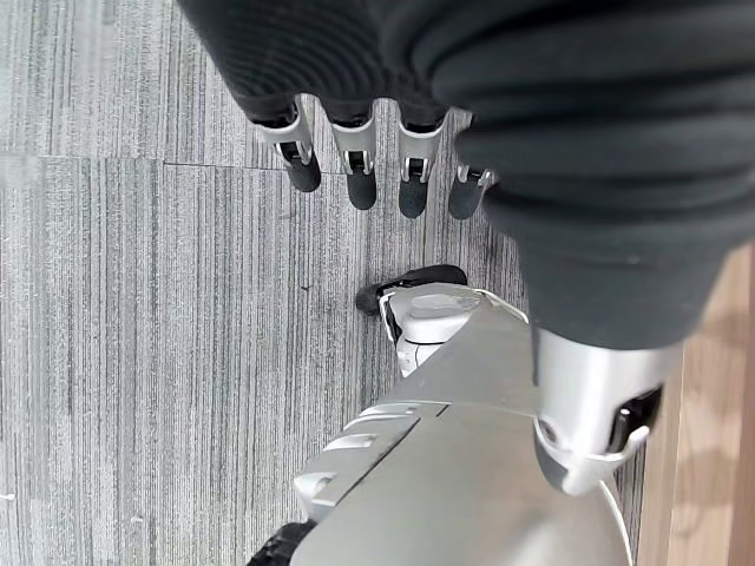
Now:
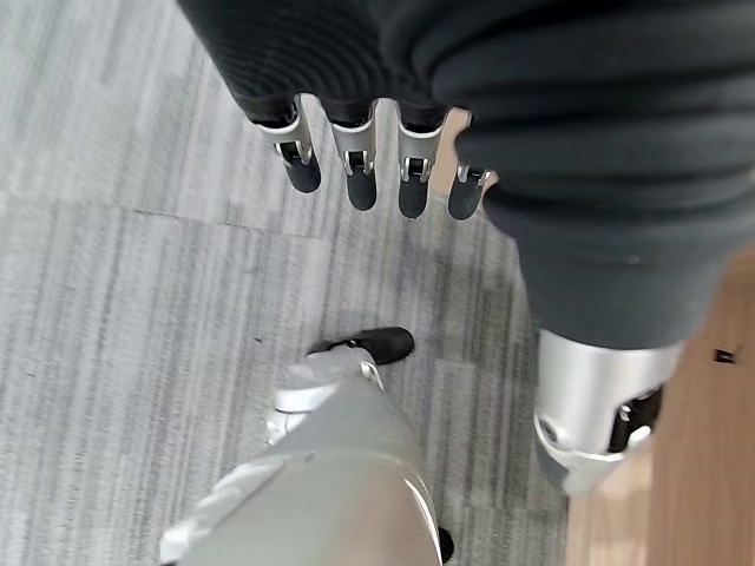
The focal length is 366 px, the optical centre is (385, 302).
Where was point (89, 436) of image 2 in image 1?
[158, 391]
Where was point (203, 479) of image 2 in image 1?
[270, 426]
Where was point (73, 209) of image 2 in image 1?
[104, 167]
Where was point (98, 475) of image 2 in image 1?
[172, 427]
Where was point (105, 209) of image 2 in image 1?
[134, 164]
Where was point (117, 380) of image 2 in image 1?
[175, 337]
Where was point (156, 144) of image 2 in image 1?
[173, 86]
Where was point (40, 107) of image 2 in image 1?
[52, 61]
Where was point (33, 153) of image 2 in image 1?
[54, 112]
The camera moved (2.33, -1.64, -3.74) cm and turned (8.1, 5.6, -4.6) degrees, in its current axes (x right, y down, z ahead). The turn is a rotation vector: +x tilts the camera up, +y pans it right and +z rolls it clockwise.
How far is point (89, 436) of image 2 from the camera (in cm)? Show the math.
Same point in image 1: (158, 391)
Lens distortion: small
With the camera's turn undone = (158, 391) rotated by (-8.1, -5.6, 4.6) degrees = (84, 434)
Disparity in x = 84 - 89 = -5 px, too small to triangulate
Depth: about 55.8 cm
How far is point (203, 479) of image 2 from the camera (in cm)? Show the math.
Same point in image 1: (270, 426)
Lens distortion: small
With the camera's turn undone = (270, 426) rotated by (-8.1, -5.6, 4.6) degrees = (208, 481)
Disparity in x = 208 - 203 = 5 px, too small to triangulate
Depth: about 57.9 cm
